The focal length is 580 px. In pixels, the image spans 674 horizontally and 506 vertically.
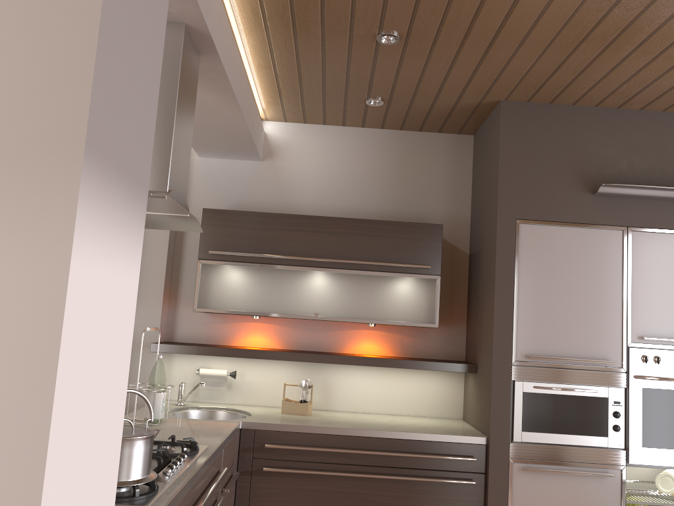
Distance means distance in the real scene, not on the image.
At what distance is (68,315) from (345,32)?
74.8 inches

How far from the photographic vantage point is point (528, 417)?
2.98 meters

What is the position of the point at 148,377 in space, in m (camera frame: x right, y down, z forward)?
(-1.10, 0.73, 3.42)

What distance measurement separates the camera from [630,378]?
3010mm

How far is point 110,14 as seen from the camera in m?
1.20

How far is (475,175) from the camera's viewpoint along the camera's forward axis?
12.0 feet

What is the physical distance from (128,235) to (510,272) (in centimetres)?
220

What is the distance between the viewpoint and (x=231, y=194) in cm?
371

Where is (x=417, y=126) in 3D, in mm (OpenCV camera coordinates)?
(508, -798, 3677)

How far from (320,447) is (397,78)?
1922mm

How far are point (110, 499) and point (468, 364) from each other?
231 centimetres

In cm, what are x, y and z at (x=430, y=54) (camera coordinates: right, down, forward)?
(44, -92, 271)

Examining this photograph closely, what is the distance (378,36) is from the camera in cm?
256

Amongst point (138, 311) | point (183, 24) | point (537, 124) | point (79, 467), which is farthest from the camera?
point (138, 311)

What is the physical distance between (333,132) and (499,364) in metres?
1.77

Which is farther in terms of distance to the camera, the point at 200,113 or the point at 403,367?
the point at 403,367

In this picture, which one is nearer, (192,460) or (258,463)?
(192,460)

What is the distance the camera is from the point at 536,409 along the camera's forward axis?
9.81 ft

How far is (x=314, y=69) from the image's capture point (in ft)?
9.69

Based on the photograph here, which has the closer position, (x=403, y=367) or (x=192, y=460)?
(x=192, y=460)

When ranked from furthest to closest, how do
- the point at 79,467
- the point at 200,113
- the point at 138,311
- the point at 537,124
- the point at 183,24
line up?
the point at 138,311 → the point at 537,124 → the point at 200,113 → the point at 183,24 → the point at 79,467

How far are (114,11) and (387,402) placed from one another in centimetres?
285

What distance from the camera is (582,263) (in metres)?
3.09
